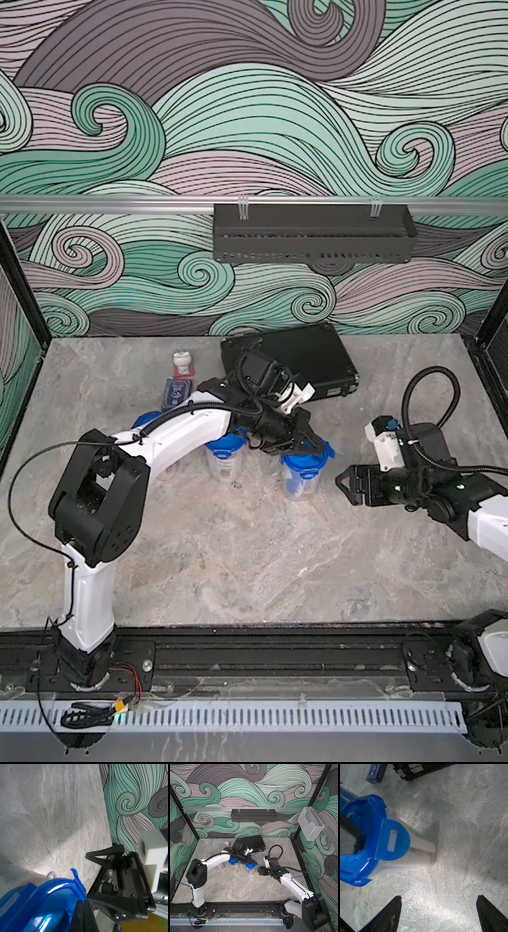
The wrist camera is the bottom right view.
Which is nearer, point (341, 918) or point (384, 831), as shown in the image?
point (384, 831)

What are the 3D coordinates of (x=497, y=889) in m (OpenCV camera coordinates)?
(0.131, 0.069, 0.152)

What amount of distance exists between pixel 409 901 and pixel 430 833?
0.161m

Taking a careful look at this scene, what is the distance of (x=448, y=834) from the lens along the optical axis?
0.210 m

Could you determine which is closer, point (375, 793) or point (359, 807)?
point (359, 807)

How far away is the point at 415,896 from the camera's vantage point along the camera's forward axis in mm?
226

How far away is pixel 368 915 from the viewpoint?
0.289 m

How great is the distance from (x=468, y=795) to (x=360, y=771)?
49.3 centimetres

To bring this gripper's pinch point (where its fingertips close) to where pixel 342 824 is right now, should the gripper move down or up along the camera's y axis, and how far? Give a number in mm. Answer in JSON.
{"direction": "up", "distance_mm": 64}

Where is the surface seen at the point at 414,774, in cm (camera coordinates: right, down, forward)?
(-2.5, -19.3, 27.1)

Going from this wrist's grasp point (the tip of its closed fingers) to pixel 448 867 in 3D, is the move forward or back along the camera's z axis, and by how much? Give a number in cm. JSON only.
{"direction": "forward", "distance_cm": 10.5}

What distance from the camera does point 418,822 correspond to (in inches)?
10.08

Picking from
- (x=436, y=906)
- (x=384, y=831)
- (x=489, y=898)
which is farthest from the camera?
(x=436, y=906)

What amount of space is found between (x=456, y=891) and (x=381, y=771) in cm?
43.5

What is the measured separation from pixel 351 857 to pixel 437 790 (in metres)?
0.230

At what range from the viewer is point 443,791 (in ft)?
0.767

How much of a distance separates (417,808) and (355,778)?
1.287 ft

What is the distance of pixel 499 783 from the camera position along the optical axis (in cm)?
17.3

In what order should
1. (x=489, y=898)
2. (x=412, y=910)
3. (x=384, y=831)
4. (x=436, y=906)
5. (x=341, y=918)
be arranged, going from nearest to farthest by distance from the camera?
(x=384, y=831) < (x=489, y=898) < (x=436, y=906) < (x=412, y=910) < (x=341, y=918)

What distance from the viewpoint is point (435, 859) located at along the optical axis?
0.707 feet

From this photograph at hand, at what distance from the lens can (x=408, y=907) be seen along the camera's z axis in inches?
9.10

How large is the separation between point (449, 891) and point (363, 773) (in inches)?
21.59

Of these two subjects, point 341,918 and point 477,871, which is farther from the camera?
point 341,918

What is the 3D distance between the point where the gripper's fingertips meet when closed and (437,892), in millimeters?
116

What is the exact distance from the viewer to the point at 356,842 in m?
0.076

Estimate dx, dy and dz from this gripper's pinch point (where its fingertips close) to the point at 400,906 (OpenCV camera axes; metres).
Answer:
(-0.038, 0.008, 0.009)

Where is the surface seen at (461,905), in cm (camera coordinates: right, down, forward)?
(7.4, 10.4, 17.7)
